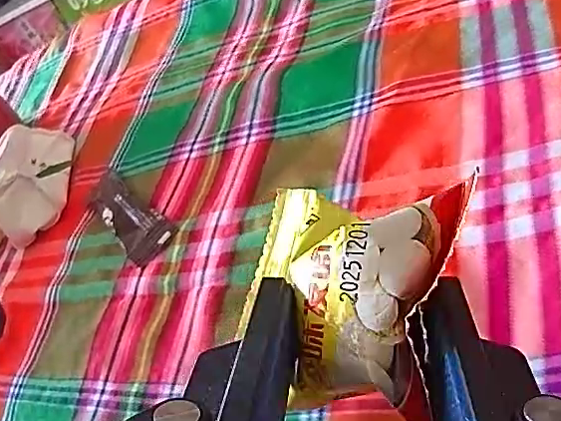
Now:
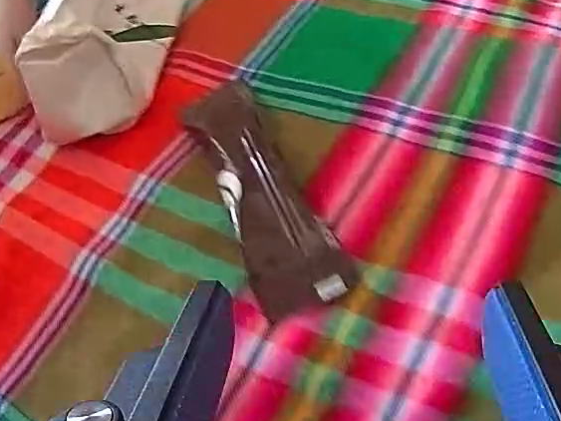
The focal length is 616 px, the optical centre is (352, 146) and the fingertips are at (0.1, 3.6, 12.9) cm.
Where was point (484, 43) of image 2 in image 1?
[232, 87]
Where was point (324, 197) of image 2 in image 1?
[158, 202]
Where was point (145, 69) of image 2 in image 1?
[58, 188]
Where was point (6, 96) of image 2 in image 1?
out of view
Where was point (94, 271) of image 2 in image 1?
[56, 294]
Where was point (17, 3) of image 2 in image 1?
out of view
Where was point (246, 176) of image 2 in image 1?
[117, 211]
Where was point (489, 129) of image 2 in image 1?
[236, 129]
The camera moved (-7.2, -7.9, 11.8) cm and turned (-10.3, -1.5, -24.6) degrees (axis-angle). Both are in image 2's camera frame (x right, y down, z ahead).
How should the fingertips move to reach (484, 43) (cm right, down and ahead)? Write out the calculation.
In image 1: (232, 87)
Lens distortion: small
Corrected for the turn = (232, 87) rotated by (10.3, 1.5, 24.6) degrees = (304, -68)
Shift in x = 304 − 484 = -180 px
Pixels from centre = 304 − 352 = -48 px
Depth = (focal length × move right − pixels from centre × move ahead) / shift = (616 × (-7.2) − (-48) × 11.8) / (-180) = (-4435.2 − (-566.4)) / (-180) = -3868.8 / (-180) = 21.5 cm
Right of the camera = (x − centre x) × depth / focal length = (484 − 352) × 21.5 / 616 = 4.6 cm
Down from the camera = (y − centre y) × depth / focal length = (43 − 146) × 21.5 / 616 = -3.6 cm
Offset = (right, down, depth) − fingertips = (4.6, -3.6, 21.5) − (0.1, 3.6, 12.9) = (4.5, -7.2, 8.6) cm
Between the fingers? no
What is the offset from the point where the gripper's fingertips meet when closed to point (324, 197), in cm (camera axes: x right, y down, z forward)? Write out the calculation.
In image 1: (158, 202)
Lens distortion: small
Corrected for the turn = (158, 202) rotated by (10.3, 1.5, 24.6) degrees = (191, 11)
Shift in y = 11 − 197 = -186 px
Pixels from centre = 11 − 146 = -135 px
Depth = (focal length × move down − pixels from centre × move ahead) / shift = (616 × (-7.9) − (-135) × 11.8) / (-186) = (-4866.4 − (-1593)) / (-186) = -3273.4 / (-186) = 17.6 cm
Right of the camera = (x − centre x) × depth / focal length = (324 − 352) × 17.6 / 616 = -0.8 cm
Down from the camera = (y − centre y) × depth / focal length = (197 − 146) × 17.6 / 616 = 1.5 cm
Offset = (right, down, depth) − fingertips = (-0.8, 1.5, 17.6) − (0.1, 3.6, 12.9) = (-0.9, -2.1, 4.7) cm
Between the fingers? no
